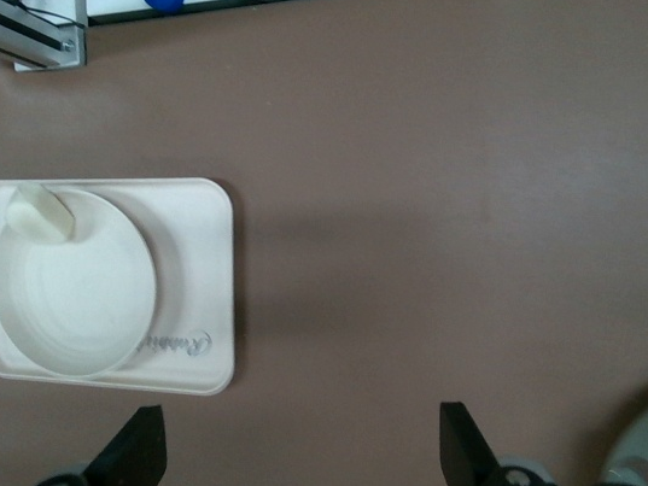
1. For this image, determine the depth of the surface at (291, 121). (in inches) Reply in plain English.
Along the camera's viewing axis, the surface at (291, 121) is 17.9 in out.
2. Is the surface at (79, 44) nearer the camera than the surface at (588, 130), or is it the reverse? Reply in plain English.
Measured from the camera, the closer of the surface at (79, 44) and the surface at (588, 130) is the surface at (588, 130).
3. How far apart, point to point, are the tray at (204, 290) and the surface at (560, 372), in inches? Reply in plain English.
Straight-line distance, the tray at (204, 290) to the surface at (560, 372): 13.8 in.
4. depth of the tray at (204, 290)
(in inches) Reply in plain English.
The camera depth at the tray at (204, 290) is 19.0 in.
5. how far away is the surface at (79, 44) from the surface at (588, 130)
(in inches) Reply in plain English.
Measured in 3D, the distance from the surface at (588, 130) to the surface at (79, 44) is 19.9 in.
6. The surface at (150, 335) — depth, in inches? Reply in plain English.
The surface at (150, 335) is at a depth of 19.7 in.
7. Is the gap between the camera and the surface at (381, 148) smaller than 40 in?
Yes.
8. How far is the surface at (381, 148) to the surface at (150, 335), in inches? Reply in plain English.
Between the surface at (381, 148) and the surface at (150, 335), the distance is 12.2 in.
